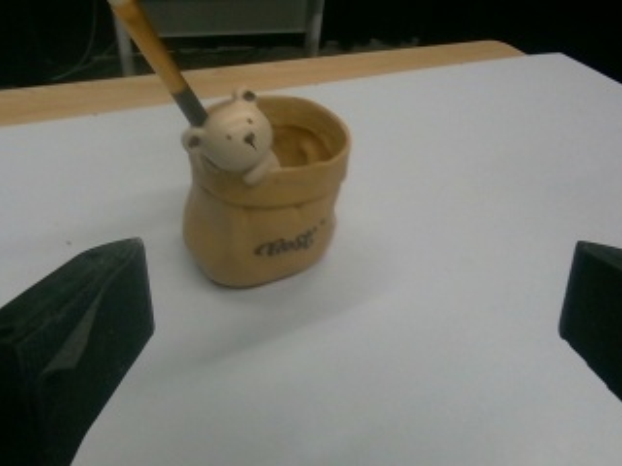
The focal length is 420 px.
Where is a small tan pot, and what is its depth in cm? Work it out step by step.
Position in the image: (259, 228)
Endpoints: (192, 185), (335, 198)
Apparent size = sqrt((335 - 192)**2 + (198 - 185)**2) = 144 px
Physical size ~ 7.0 cm
Depth = focal length * physical size / apparent size = 420 * 7.0 / 144 = 20.4 cm
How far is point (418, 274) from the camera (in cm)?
25.5
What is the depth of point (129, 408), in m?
0.177
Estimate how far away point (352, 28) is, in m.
2.156
